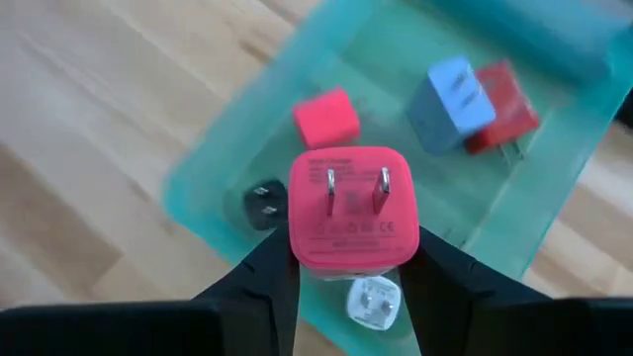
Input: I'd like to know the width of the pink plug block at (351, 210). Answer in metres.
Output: 0.034 metres
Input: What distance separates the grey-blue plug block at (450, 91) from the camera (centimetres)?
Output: 20.1 centimetres
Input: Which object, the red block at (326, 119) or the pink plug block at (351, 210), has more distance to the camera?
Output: the red block
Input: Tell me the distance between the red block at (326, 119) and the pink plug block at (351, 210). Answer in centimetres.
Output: 14.1 centimetres
